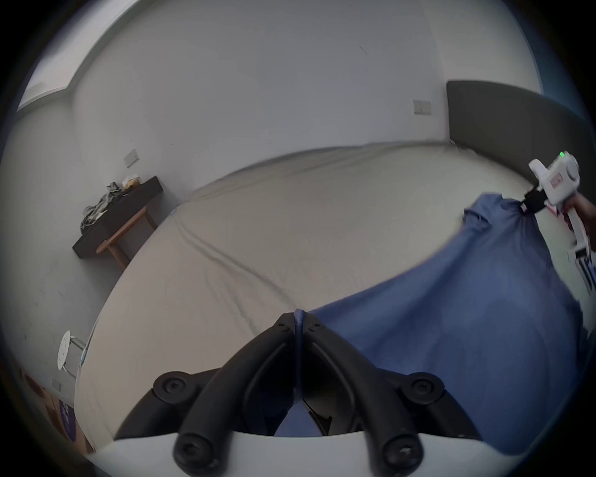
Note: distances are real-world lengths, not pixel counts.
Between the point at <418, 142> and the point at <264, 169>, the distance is 103.2 centimetres.
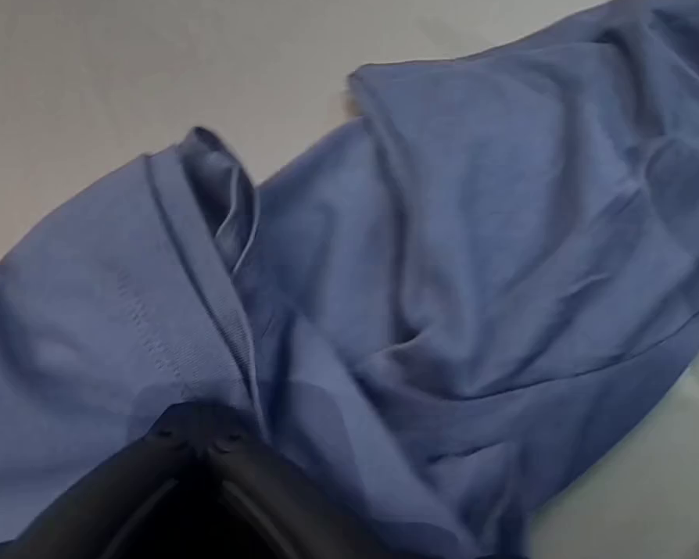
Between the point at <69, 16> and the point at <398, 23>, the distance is 23.0 centimetres.
